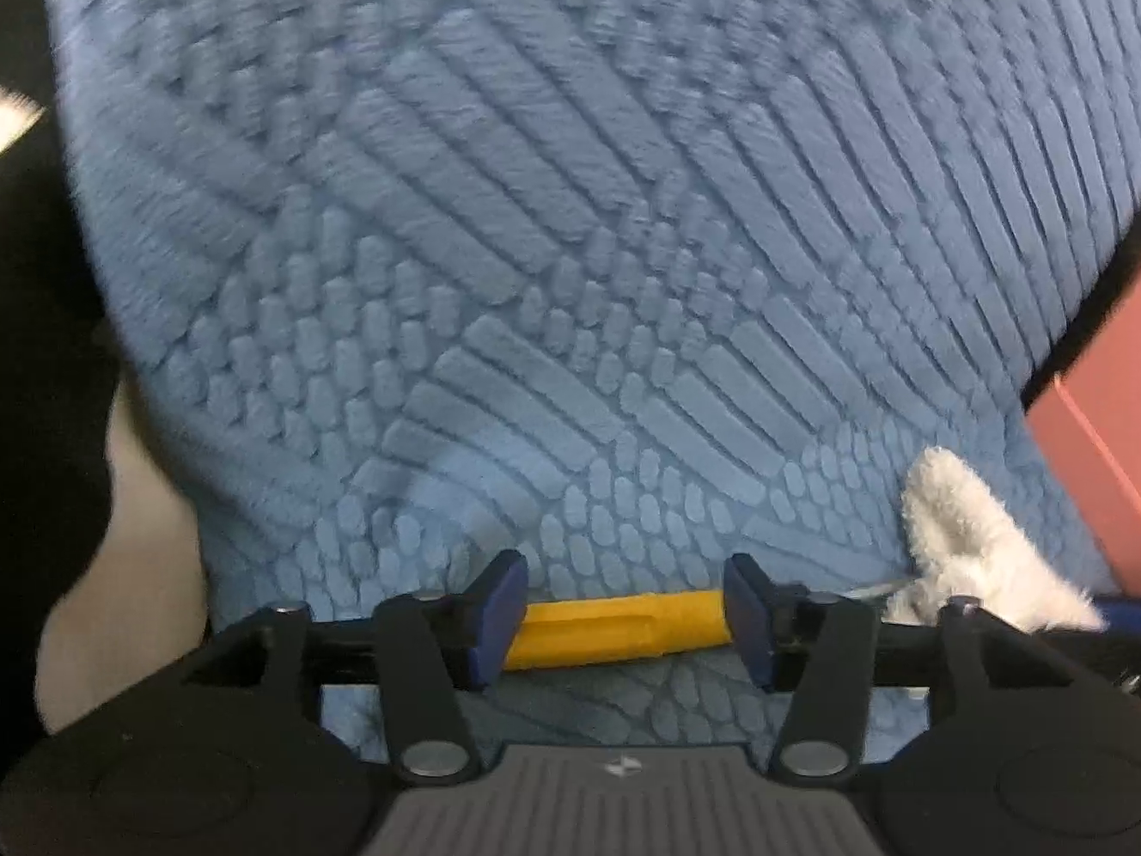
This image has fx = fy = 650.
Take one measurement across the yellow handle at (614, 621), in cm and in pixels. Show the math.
Physical span ≈ 1.8 cm
Opposite edges: (613, 598), (618, 661)
Span in the image = √((618 - 613)² + (661 - 598)²) = 63 px
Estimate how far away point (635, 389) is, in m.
0.191
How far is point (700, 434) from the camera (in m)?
0.207
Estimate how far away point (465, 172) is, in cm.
13.2
